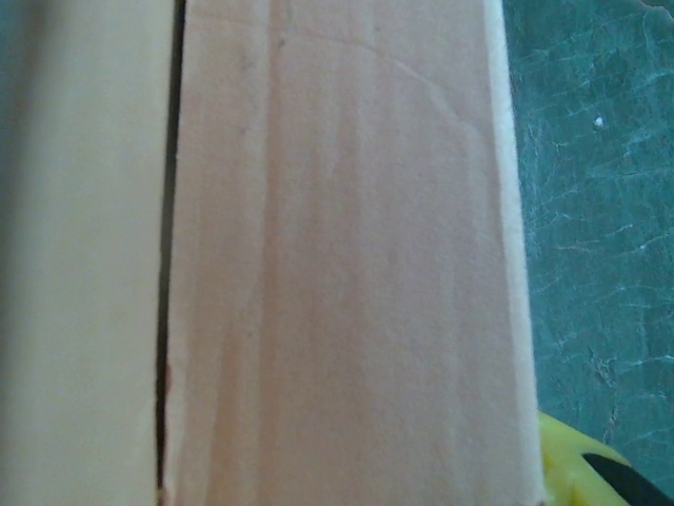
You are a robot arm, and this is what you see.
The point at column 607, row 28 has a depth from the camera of 7 in.
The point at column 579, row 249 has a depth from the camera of 6 in.
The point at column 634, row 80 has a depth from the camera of 6 in.
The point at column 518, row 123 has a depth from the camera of 6 in.
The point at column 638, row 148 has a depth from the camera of 6 in.
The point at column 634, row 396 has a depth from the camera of 6 in.
